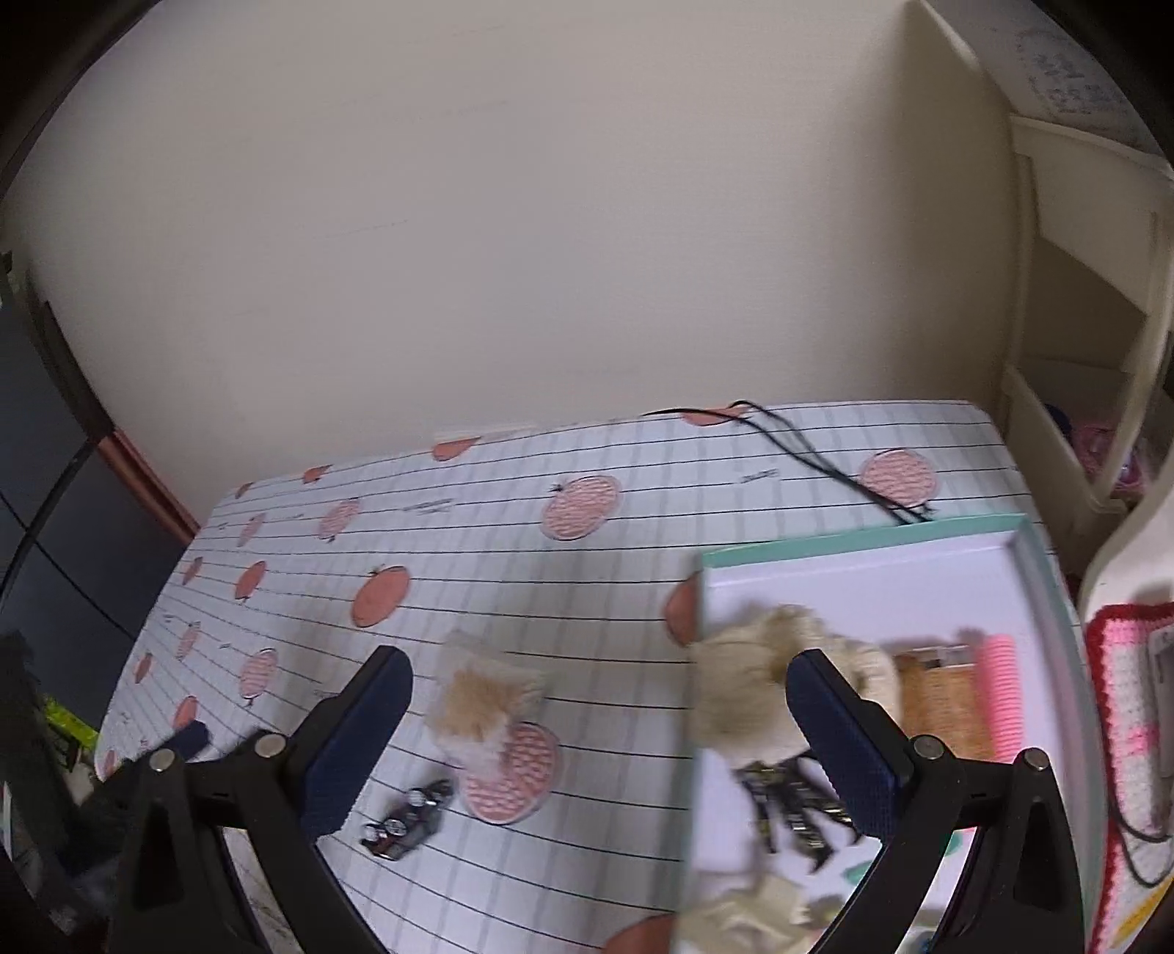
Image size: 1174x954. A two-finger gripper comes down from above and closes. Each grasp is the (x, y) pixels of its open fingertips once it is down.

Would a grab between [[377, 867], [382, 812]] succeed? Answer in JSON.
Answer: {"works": true}

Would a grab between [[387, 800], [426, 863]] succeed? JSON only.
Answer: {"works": true}

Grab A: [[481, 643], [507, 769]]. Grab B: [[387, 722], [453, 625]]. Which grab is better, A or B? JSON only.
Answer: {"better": "A", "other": "misses"}

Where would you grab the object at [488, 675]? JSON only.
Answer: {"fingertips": [[439, 766], [499, 651]]}

